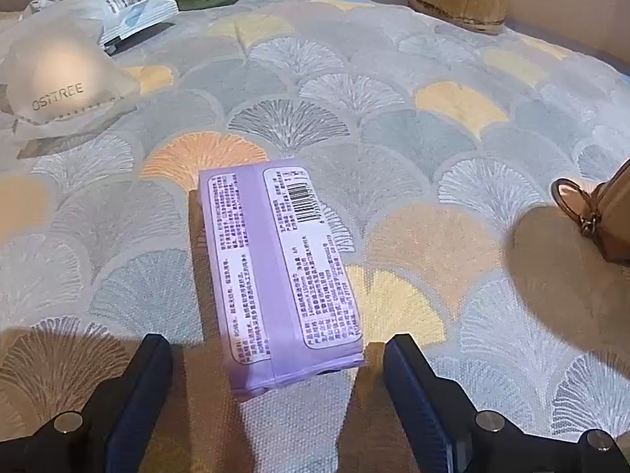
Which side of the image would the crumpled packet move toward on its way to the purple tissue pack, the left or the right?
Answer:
Right.
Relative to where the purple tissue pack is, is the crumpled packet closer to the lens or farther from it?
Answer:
Farther.
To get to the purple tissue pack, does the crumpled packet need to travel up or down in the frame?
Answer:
Down.
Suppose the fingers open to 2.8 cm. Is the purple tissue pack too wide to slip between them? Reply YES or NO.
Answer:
YES.
